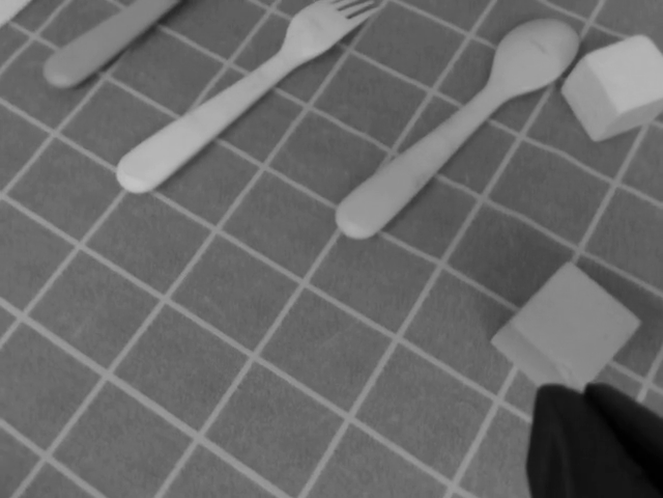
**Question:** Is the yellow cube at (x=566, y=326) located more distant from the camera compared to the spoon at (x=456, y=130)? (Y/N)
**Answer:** N.

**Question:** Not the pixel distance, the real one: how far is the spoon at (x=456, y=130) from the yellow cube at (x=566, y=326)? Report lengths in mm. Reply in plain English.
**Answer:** They're about 110 millimeters apart.

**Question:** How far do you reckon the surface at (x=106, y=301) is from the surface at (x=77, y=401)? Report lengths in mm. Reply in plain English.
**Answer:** About 44 millimeters, straight-line.

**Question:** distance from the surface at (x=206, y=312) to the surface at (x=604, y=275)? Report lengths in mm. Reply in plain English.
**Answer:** It comes to 175 millimeters.

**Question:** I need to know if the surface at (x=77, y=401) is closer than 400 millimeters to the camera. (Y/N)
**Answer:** Y.

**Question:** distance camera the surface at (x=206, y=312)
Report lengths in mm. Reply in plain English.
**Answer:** It's about 275 millimeters away.

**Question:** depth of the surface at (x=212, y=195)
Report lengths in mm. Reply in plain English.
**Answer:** 294 millimeters from the camera.

